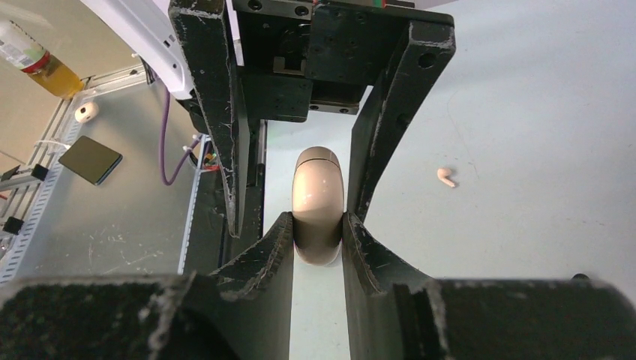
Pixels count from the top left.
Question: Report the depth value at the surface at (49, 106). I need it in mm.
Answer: 828 mm

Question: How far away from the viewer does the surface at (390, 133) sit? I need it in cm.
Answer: 16.1 cm

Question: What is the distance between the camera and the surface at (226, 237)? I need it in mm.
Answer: 485 mm

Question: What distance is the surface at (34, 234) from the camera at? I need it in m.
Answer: 0.599 m

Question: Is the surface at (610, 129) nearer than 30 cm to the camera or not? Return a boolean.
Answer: False

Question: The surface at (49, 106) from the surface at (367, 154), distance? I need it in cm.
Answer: 99.8 cm

